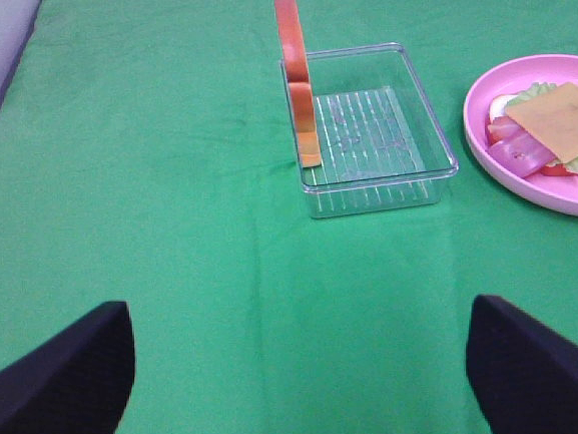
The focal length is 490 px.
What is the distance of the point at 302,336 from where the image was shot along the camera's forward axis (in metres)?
0.379

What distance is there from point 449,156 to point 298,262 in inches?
6.19

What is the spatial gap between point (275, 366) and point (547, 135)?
1.030 ft

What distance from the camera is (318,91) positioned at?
55.2 centimetres

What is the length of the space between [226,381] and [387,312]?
13.1 centimetres

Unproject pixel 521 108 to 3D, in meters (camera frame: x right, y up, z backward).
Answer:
(0.222, 0.104, -0.470)

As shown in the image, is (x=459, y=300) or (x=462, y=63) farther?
(x=462, y=63)

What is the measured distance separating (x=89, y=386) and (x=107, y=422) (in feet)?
0.043

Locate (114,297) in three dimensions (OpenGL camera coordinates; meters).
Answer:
(-0.142, -0.065, -0.411)

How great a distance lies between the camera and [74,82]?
592 mm

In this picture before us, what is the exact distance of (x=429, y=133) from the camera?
464 mm

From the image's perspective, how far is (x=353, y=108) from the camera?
21.06 inches

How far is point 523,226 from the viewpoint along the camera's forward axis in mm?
428

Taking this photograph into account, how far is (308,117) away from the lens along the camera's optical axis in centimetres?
43.4

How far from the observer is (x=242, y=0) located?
2.254 feet

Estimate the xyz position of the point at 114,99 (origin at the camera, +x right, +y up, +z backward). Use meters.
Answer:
(-0.199, 0.134, -0.568)

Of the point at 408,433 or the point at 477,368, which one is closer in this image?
the point at 477,368

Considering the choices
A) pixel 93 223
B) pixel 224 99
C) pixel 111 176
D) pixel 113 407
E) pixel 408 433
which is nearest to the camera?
pixel 113 407

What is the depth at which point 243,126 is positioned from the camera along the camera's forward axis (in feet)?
1.733

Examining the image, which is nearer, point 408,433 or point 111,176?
point 408,433

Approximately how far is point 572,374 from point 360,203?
37.3 cm

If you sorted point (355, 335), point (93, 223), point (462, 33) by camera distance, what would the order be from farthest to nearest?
point (462, 33) → point (93, 223) → point (355, 335)

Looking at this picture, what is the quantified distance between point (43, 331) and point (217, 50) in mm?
384
